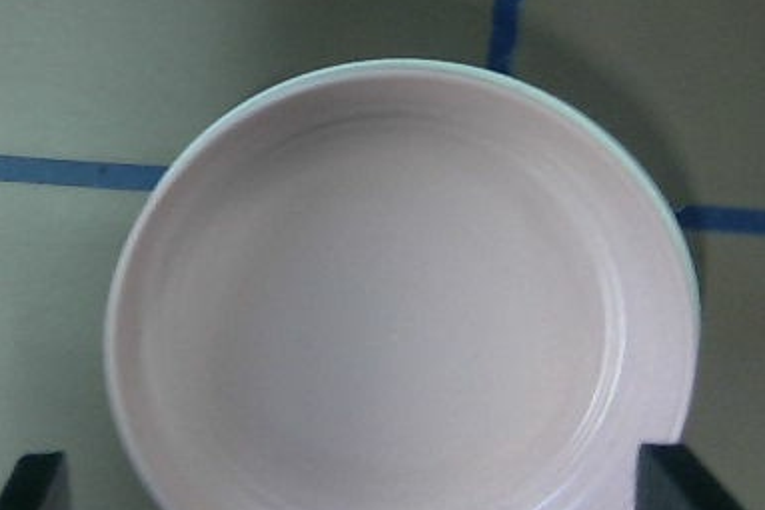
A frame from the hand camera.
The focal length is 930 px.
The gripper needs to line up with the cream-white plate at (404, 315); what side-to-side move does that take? right by 0.03 metres
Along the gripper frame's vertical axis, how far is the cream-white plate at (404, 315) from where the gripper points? down by 0.03 metres
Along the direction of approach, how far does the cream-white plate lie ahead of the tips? 0.18 metres
